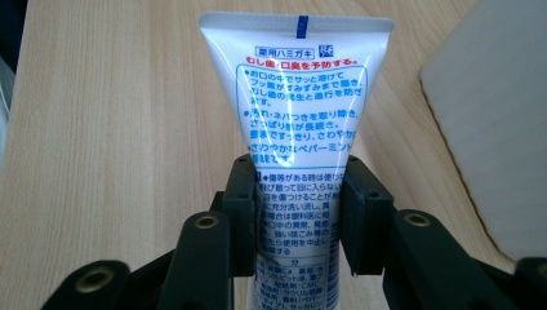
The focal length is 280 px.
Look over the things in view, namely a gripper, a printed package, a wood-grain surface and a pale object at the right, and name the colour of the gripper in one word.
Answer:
Black
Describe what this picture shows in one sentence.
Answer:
A black gripper holds a white tube with blue and red Japanese text above a light wood-grain surface, with a pale grey object at the right edge.
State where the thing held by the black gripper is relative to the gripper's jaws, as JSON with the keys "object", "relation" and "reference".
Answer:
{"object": "tube", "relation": "between", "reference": "black gripper jaws"}
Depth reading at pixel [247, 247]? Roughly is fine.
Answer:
0.08 m.
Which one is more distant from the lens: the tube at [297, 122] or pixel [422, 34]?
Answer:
Pixel [422, 34].
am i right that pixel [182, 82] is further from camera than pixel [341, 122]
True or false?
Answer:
True.
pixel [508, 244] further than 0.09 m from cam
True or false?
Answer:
True.
